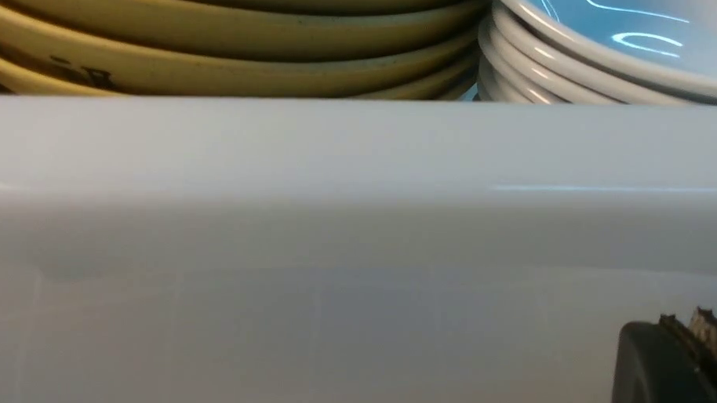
[request] From this vantage point, how far off is the point at (190, 41), in millimeters?
[reply] 197
[request] From the camera, how far is the point at (431, 43), in millimeters?
[reply] 224
[request] Estimate depth: the point at (696, 21). Report lengths in millimeters.
[reply] 252
[request] The point at (358, 75) vs the point at (683, 30): is the first one farther from the camera?
[reply] no
[request] Camera distance of the point at (365, 78), in millimeters?
[reply] 211
[request] Find the distance between the point at (409, 54) and the camera. Report lengths in millimeters.
[reply] 216
[request] What is the Euclidean distance between the point at (683, 30) and the point at (409, 54), in millimeters?
[reply] 111
